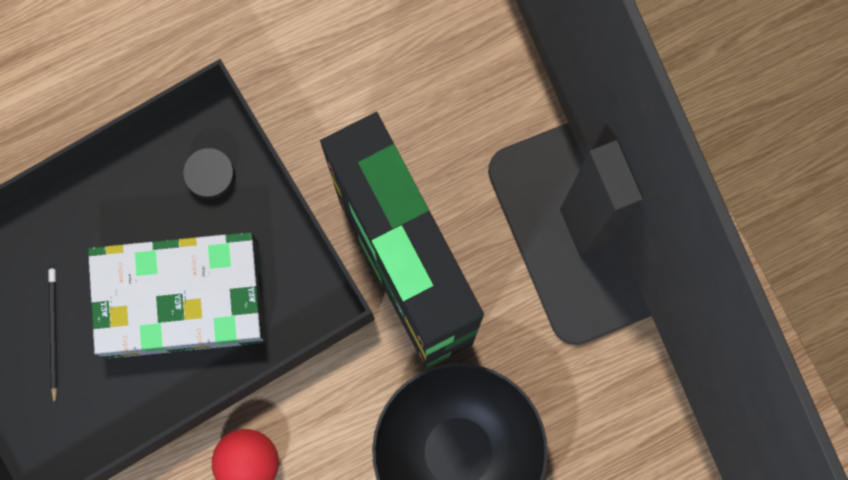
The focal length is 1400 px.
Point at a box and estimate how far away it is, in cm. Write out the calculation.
Location: (176, 295)
Edges: (92, 303), (261, 287)
Size in the image = √((261 − 92)² + (303 − 287)²) = 170 px
Actual size ≈ 16.7 cm
Depth = focal length × actual size ÷ size in the image = 1400 × 16.7 ÷ 170 = 137.5 cm
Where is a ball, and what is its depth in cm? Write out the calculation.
Location: (245, 457)
Edges: (213, 454), (277, 454)
Size in the image = 277 − 213 = 64 px
Actual size ≈ 6.2 cm
Depth = focal length × actual size ÷ size in the image = 1400 × 6.2 ÷ 64 = 135.6 cm
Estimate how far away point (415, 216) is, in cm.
117.4
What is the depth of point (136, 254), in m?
1.396
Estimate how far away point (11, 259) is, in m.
1.456
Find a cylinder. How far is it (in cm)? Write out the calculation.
Location: (209, 174)
Edges: (191, 155), (228, 193)
Size in the image = √((228 − 191)² + (193 − 155)²) = 53 px
Actual size ≈ 5.5 cm
Depth = focal length × actual size ÷ size in the image = 1400 × 5.5 ÷ 53 = 145.3 cm
